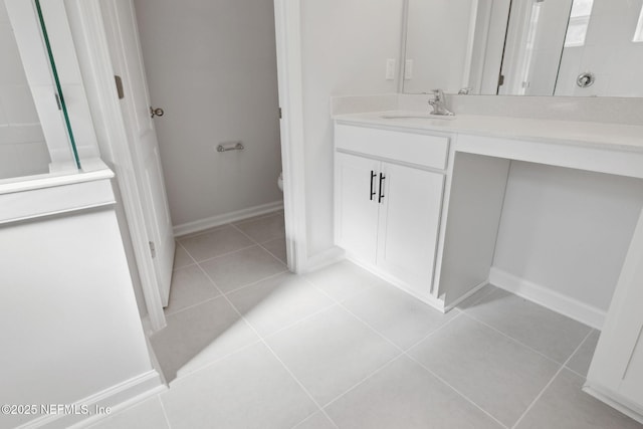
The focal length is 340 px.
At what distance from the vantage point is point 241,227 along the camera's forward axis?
282cm

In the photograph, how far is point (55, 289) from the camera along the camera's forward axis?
3.53 ft

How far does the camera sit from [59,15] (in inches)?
44.7

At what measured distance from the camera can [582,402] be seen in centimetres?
126

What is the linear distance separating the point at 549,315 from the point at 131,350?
1.87 metres

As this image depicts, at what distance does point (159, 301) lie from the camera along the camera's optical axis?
63.8 inches

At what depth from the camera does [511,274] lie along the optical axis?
189 cm

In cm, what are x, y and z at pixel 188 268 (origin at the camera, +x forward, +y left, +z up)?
(221, 85, -35)

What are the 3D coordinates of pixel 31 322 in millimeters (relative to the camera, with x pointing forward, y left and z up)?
(1054, 885, -328)

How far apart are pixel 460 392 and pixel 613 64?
143 cm

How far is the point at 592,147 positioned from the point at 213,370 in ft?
5.19

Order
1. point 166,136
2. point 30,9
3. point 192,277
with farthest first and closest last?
point 166,136 → point 192,277 → point 30,9

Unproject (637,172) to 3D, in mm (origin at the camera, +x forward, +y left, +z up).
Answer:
(1008, -923, 123)

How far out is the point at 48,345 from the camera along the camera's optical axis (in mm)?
1096

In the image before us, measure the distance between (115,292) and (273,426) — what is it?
0.71 meters

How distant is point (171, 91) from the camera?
241cm

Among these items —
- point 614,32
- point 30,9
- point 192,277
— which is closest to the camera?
point 30,9

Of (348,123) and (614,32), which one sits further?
(348,123)

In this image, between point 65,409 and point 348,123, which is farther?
point 348,123

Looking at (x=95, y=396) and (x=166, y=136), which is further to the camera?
(x=166, y=136)

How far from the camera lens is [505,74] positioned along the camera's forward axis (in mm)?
1734

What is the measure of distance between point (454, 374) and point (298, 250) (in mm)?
1052

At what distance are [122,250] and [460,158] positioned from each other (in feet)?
4.40
